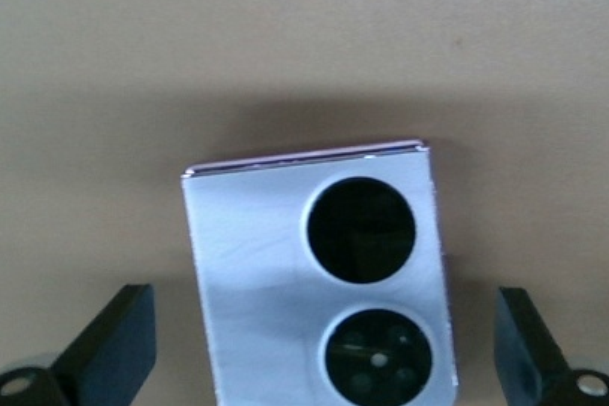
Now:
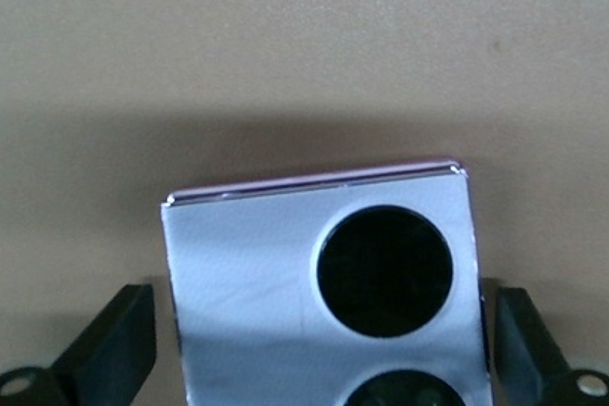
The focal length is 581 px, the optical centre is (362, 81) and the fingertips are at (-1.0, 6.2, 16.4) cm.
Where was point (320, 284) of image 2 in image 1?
[309, 240]
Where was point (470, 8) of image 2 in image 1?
[436, 11]
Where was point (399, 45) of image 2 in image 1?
[376, 44]
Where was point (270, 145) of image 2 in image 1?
[271, 127]
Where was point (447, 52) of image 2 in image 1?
[416, 49]
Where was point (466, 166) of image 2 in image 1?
[430, 145]
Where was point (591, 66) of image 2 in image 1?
[542, 59]
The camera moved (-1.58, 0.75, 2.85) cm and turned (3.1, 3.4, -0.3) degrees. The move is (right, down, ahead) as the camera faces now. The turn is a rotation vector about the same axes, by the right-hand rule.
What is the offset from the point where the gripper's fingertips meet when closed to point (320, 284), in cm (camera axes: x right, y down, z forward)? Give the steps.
Same point in image 1: (309, 240)
Lens distortion: small
Corrected for the turn = (309, 240) rotated by (-3.1, -3.4, 0.3) degrees = (272, 275)
Parallax in x = 272 - 320 = -48 px
Pixels from centre = 272 - 362 = -90 px
Depth = (focal length * move right - pixels from centre * move ahead) / parallax = (581 * (-1.58) - (-90) * 2.85) / (-48) = (-917.98 - (-256.5)) / (-48) = -661.48 / (-48) = 13.8 cm
Right of the camera = (x - centre x) * depth / focal length = (320 - 362) * 13.8 / 581 = -1.0 cm
Down from the camera = (y - centre y) * depth / focal length = (284 - 81) * 13.8 / 581 = 4.8 cm
Offset = (right, down, depth) - fingertips = (-1.0, 4.8, 13.8) - (-1.0, 6.2, 16.4) = (0.0, -1.4, -2.6) cm
Between the fingers? maybe
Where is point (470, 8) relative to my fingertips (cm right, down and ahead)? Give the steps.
Same point in image 1: (436, 11)
Lens distortion: small
Corrected for the turn = (436, 11) rotated by (-3.1, -3.4, 0.3) degrees = (401, 43)
Parallax in x = 401 - 470 = -69 px
Pixels from centre = 401 - 362 = 39 px
Depth = (focal length * move right - pixels from centre * move ahead) / parallax = (581 * (-1.58) - 39 * 2.85) / (-69) = (-917.98 - 111.15) / (-69) = -1029.13 / (-69) = 14.9 cm
Right of the camera = (x - centre x) * depth / focal length = (470 - 362) * 14.9 / 581 = 2.8 cm
Down from the camera = (y - centre y) * depth / focal length = (8 - 81) * 14.9 / 581 = -1.9 cm
Offset = (right, down, depth) - fingertips = (2.8, -1.9, 14.9) - (-1.0, 6.2, 16.4) = (3.8, -8.1, -1.5) cm
Between the fingers? no
